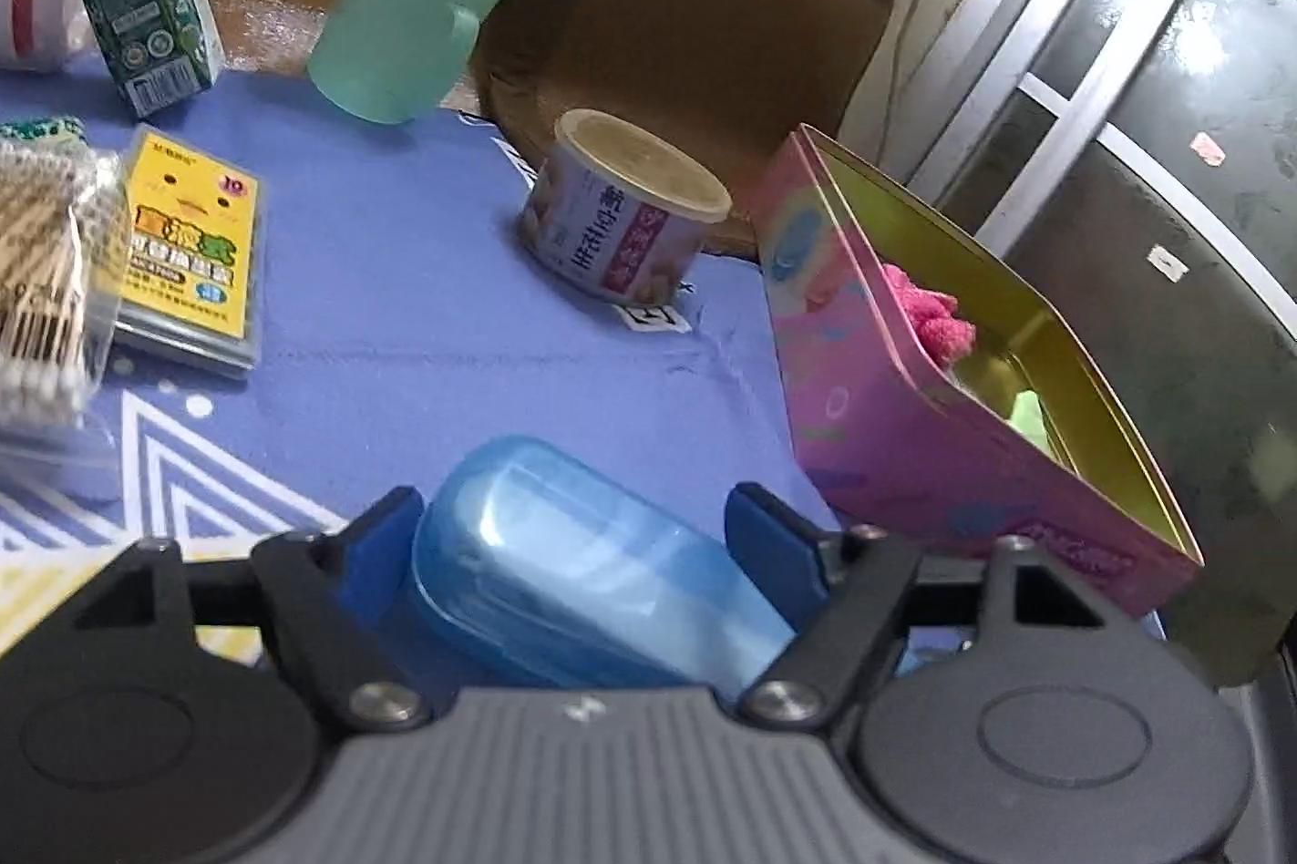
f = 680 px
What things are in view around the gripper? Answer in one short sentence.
There is a shiny blue case, a bag of cotton swabs, a flat yellow pack, a small green carton, a mint cup, a lidded tub and a pink tin with a fluffy pink item inside.

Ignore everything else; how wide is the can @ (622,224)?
Something like 7.5cm.

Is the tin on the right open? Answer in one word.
Yes

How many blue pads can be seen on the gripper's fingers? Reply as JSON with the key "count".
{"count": 2}

